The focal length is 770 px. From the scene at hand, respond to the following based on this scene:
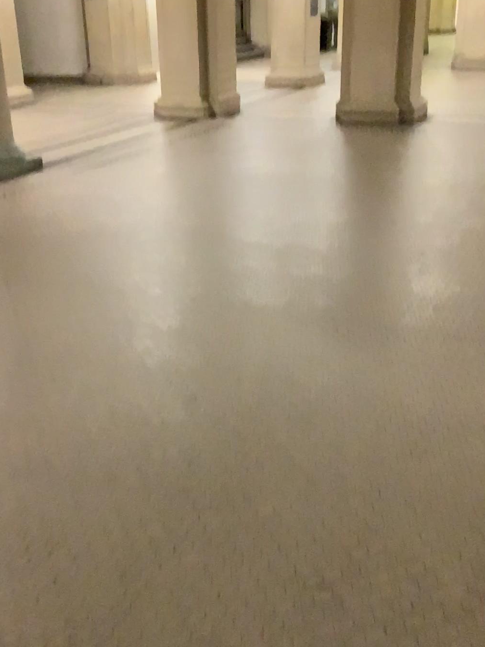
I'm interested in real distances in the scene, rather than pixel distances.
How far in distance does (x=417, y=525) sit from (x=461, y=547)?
5.8 inches

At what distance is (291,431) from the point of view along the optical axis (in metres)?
2.83

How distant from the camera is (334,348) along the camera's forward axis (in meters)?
3.55

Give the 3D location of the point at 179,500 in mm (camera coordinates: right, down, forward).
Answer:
(-201, 565, 2434)

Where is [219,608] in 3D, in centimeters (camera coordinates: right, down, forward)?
(-6, 75, 199)

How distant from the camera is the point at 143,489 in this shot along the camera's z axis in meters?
2.49

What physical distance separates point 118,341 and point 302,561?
1807mm

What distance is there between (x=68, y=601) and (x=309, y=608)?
64 cm

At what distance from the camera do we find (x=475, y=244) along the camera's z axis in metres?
5.01

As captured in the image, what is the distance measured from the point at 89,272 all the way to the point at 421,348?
213 cm

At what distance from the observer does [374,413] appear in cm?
294

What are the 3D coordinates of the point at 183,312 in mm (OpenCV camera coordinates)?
(-311, -58, 4024)

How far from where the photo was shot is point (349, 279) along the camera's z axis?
4.46m

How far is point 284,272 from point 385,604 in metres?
2.81

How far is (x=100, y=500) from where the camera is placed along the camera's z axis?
2442 mm

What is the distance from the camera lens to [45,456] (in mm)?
2693

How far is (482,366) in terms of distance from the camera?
10.9 feet
